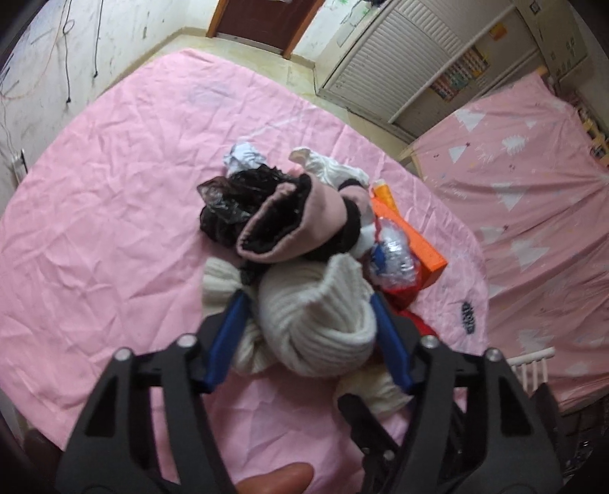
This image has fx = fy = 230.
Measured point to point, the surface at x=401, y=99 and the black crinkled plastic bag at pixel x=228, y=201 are 220 centimetres apart.
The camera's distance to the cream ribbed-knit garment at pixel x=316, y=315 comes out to 9 centimetres.
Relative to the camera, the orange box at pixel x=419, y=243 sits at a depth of 16 centimetres.
